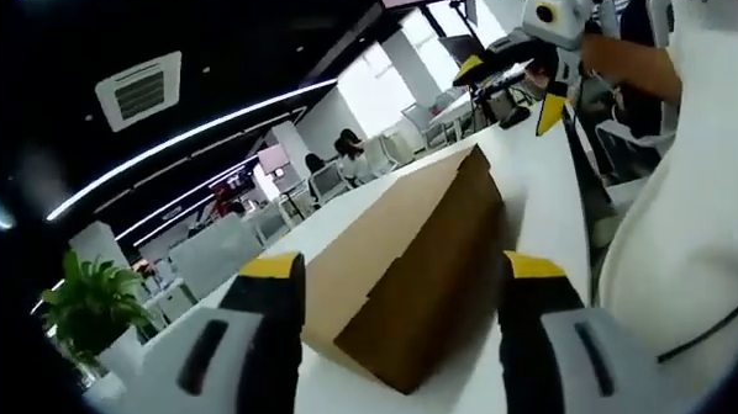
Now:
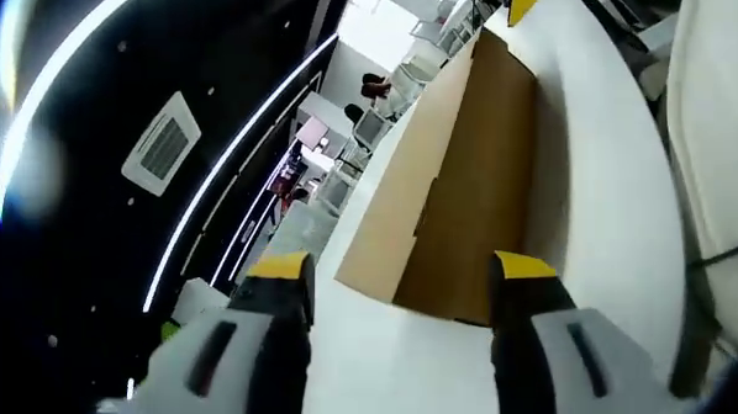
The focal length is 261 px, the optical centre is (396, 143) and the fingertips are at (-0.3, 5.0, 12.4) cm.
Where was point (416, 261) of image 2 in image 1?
[361, 316]
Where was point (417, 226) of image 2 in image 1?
[372, 290]
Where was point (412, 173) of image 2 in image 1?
[373, 243]
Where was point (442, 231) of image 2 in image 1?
[388, 305]
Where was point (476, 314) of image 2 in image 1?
[399, 379]
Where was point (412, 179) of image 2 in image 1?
[372, 249]
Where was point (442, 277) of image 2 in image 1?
[378, 341]
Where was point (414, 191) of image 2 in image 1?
[371, 260]
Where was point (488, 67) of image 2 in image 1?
[467, 180]
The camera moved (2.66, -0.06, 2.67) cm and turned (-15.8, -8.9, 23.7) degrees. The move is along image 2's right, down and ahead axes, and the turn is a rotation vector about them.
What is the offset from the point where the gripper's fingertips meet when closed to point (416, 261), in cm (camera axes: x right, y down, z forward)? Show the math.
In image 1: (361, 316)
Lens distortion: too large to triangulate
Estimated depth ≈ 13.2 cm
Right of the camera ≈ 1.1 cm
Down from the camera ≈ 6.4 cm
Offset = (right, down, depth) - fingertips = (1.1, 6.4, 13.2) - (-0.3, 5.0, 12.4) = (1.4, 1.4, 0.8) cm
Between the fingers? maybe
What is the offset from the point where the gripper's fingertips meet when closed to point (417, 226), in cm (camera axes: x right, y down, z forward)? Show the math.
In image 1: (372, 290)
Lens distortion: large, but it has little effect on this depth
With the camera's turn undone = (372, 290) rotated by (15.8, 8.9, -23.7) degrees = (454, 199)
Shift in x = 454 - 417 = 37 px
Pixels from centre = 454 - 396 = 58 px
Depth = (focal length × move right - pixels from centre × move ahead) / shift = (261 × 2.66 - 58 × 2.67) / 37 = (694.26 - 154.86) / 37 = 539.4 / 37 = 14.6 cm
Right of the camera ≈ 1.2 cm
Down from the camera ≈ 4.8 cm
Offset = (right, down, depth) - fingertips = (1.2, 4.8, 14.6) - (-0.3, 5.0, 12.4) = (1.5, -0.2, 2.2) cm
Between the fingers? no
